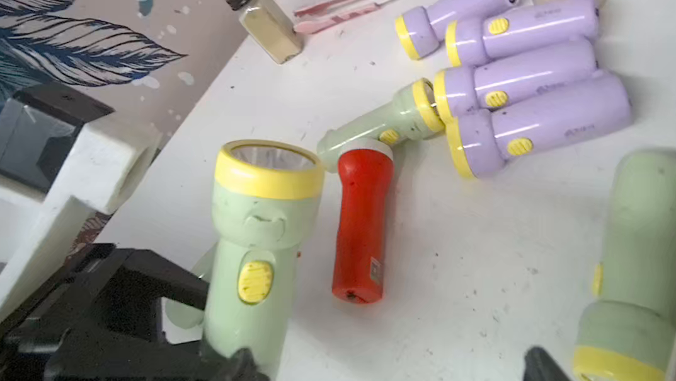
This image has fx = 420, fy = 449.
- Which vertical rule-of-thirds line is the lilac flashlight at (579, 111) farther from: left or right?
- Left
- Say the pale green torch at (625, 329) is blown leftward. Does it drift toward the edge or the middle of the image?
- The middle
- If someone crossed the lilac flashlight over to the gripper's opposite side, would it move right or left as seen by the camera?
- Left
